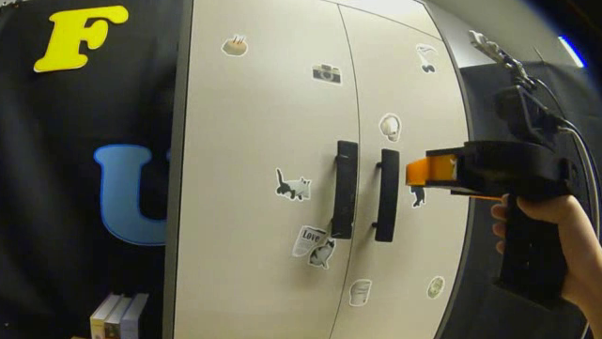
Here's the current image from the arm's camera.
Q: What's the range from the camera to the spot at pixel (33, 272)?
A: about 21.4 inches
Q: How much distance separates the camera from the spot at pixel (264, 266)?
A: about 15.8 inches
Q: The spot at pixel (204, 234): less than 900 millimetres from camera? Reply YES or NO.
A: YES
